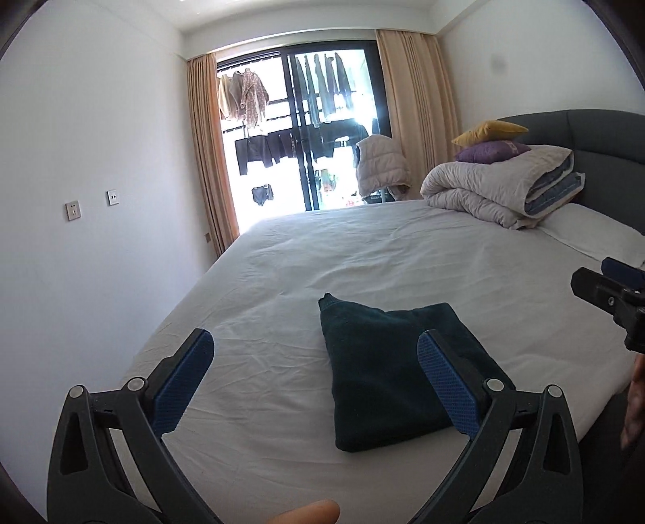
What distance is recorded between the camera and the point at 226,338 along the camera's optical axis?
41.1 centimetres

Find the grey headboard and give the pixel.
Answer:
[605,153]

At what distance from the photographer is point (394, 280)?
56.1cm

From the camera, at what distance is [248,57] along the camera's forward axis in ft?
6.760

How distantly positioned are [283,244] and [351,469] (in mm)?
807

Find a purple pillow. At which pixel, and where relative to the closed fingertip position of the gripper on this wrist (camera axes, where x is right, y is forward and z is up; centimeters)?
(489, 150), offset (93.6, 87.0, 61.9)

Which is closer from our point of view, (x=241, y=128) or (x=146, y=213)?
(x=146, y=213)

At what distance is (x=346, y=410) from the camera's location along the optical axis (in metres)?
0.247

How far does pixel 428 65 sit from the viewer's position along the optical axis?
191.4cm

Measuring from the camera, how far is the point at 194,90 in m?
1.855

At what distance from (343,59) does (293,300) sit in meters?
3.162

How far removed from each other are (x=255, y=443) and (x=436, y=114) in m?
2.926

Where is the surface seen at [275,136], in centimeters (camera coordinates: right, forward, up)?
(-52.1, 295.3, 161.3)

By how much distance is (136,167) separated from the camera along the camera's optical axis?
1244mm

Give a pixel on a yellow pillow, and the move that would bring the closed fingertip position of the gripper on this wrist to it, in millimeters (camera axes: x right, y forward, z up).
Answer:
(489, 131), offset (982, 875, 758)

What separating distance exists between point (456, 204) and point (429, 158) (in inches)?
51.61

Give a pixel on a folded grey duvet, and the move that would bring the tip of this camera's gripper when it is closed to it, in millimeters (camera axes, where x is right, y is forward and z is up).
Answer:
[504, 190], offset (861, 731, 352)

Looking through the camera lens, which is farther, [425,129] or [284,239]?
[425,129]

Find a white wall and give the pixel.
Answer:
(100, 200)

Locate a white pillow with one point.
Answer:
[596, 234]

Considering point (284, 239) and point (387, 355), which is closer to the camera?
point (387, 355)

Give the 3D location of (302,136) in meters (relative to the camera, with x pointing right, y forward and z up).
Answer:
(-0.140, 2.573, 1.387)

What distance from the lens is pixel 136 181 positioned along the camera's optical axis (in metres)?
1.246
